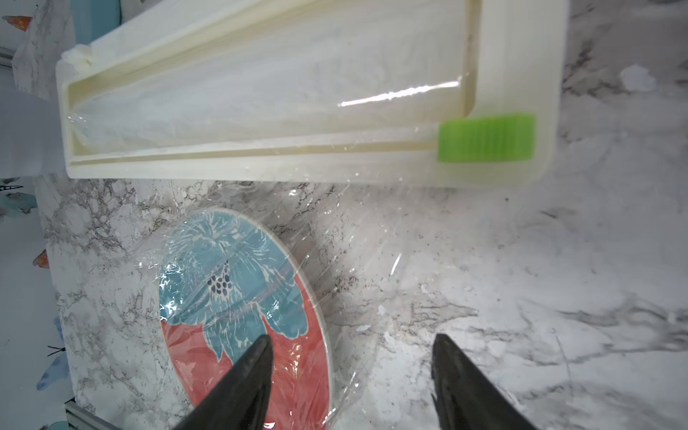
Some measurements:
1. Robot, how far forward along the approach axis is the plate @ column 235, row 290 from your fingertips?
~4.2 inches
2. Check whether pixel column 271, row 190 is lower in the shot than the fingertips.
No
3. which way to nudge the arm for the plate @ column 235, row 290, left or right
Left
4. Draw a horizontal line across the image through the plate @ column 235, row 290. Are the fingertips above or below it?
Below
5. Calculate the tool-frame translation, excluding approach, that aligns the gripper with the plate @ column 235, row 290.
4.1 inches to the left and 2.8 inches down
